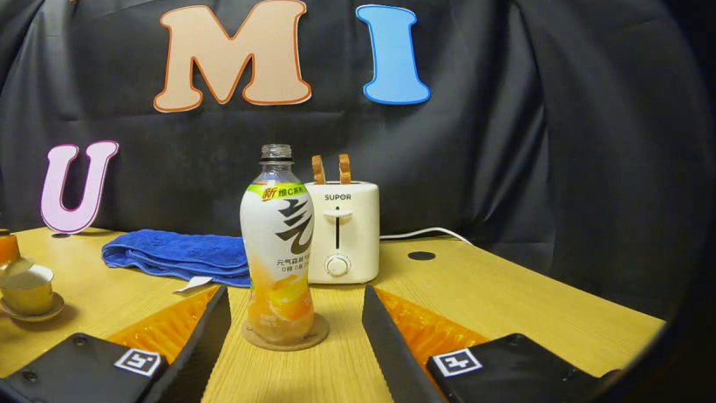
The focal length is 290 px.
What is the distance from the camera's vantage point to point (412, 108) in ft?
2.161

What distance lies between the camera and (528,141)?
691 millimetres

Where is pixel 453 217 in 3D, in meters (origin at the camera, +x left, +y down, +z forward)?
(-0.253, 0.052, 0.708)

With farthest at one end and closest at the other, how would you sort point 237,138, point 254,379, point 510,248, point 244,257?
1. point 510,248
2. point 237,138
3. point 244,257
4. point 254,379

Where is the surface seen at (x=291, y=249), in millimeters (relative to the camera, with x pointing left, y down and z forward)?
(53, 45, 223)

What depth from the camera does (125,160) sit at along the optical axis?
573 millimetres

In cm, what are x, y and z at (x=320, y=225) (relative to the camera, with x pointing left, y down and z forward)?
(5.6, 4.2, 42.5)

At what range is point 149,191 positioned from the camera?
2.002ft

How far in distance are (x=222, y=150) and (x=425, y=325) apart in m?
0.643

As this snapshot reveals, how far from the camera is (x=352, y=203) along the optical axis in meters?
0.417

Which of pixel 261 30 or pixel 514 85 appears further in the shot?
pixel 514 85

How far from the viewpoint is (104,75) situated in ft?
1.568

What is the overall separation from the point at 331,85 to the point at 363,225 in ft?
1.354

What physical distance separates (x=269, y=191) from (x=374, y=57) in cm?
57.1

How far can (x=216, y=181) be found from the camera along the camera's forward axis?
63.5cm

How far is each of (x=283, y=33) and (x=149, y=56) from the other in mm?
380

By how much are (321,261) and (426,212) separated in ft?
1.189

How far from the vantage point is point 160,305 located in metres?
0.294

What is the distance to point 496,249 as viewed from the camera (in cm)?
68.9

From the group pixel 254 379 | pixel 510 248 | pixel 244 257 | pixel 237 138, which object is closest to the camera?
pixel 254 379

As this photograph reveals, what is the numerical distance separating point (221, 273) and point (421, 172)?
515 millimetres

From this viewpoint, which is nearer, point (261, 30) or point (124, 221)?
point (261, 30)
